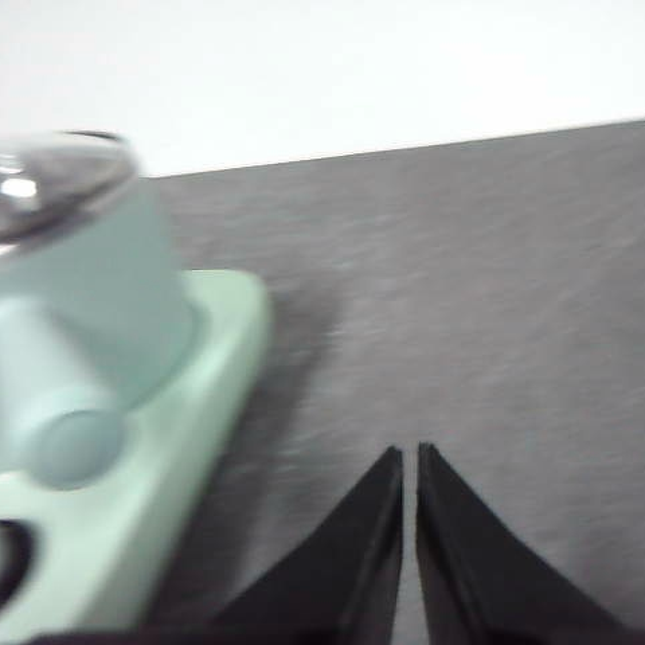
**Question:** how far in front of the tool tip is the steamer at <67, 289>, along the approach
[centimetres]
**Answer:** About 11.1 cm

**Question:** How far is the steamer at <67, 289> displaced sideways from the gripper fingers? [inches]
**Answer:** Left: 5.0 in

